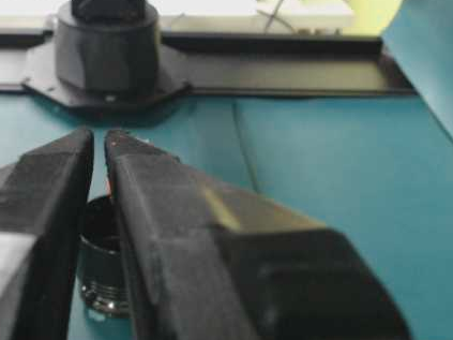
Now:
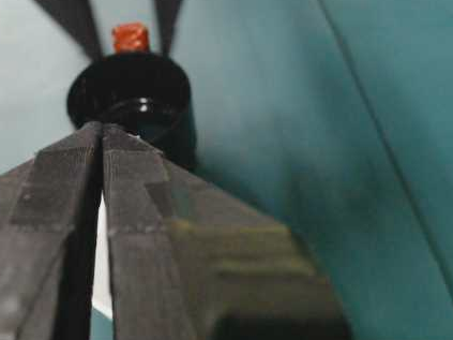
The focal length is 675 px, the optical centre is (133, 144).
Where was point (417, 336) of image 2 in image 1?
out of view
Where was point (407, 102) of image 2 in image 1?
out of view
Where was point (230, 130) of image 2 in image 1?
out of view
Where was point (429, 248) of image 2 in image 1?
out of view
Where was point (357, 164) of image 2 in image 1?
out of view
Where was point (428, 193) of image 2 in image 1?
out of view
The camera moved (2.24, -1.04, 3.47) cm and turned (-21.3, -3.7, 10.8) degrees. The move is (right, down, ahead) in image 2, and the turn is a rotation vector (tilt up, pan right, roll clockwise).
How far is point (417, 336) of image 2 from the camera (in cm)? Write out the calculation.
In image 1: out of view, so can't triangulate
Estimated depth ≈ 33.4 cm
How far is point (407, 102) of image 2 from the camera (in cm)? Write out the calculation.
In image 1: out of view, so can't triangulate
Estimated depth ≈ 42.6 cm
